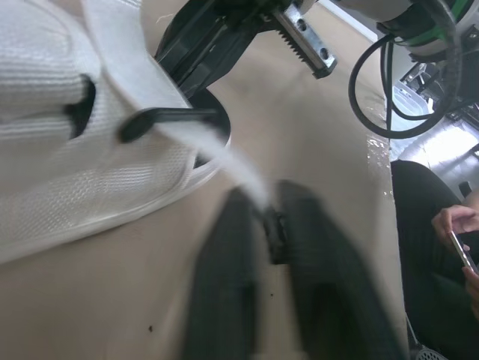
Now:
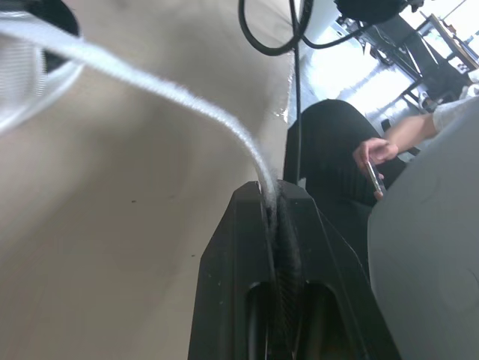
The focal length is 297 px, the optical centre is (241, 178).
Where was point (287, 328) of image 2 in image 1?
on the gripper
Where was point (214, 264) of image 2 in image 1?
on the gripper
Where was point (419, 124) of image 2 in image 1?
out of view
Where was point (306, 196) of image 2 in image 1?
on the gripper
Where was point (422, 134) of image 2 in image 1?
out of view
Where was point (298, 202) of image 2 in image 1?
on the gripper
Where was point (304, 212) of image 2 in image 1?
on the gripper
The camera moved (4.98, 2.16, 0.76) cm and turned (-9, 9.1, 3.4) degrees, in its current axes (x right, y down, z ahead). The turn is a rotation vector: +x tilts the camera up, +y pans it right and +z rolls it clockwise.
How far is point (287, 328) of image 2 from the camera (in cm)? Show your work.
In image 1: it moves with the camera, so can't triangulate
Estimated depth ≈ 6.5 cm
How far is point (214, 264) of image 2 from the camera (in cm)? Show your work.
In image 1: it moves with the camera, so can't triangulate
Estimated depth ≈ 6.3 cm
